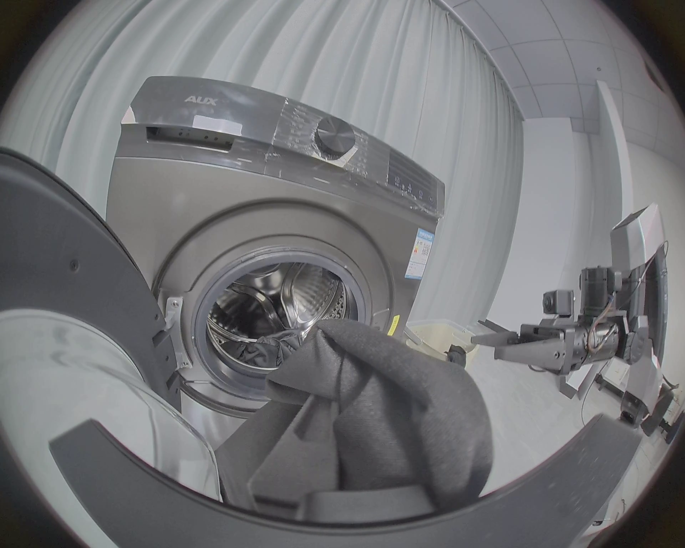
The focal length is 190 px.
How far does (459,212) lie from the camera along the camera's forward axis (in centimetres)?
108.8

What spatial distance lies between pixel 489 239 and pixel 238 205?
1.922m

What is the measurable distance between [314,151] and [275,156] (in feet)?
0.171

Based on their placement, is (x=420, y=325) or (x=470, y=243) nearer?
(x=420, y=325)

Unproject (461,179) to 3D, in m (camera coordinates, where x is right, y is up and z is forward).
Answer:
(0.784, 0.614, 1.007)

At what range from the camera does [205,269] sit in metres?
0.220

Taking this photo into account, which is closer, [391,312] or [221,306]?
[391,312]

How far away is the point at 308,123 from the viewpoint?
0.689 ft

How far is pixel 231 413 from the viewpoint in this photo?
293 mm

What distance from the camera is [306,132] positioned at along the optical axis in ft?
0.692

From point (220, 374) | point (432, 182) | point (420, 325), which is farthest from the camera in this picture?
point (420, 325)

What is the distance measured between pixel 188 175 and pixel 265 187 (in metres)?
0.101

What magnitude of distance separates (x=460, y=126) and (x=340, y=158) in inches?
50.53

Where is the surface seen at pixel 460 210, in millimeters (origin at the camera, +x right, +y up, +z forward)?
(805, 428, 1088)

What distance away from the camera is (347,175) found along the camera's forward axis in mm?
256

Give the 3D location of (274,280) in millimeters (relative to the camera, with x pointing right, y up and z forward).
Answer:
(-208, -22, 552)

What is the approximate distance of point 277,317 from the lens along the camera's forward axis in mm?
592

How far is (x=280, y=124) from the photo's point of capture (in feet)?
0.632

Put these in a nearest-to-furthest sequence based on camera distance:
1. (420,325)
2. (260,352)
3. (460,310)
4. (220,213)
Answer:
1. (220,213)
2. (260,352)
3. (420,325)
4. (460,310)

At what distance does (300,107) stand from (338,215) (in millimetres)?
170

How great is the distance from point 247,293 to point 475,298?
198.4cm

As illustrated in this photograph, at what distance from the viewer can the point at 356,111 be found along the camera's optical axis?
662 millimetres

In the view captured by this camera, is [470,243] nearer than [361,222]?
No
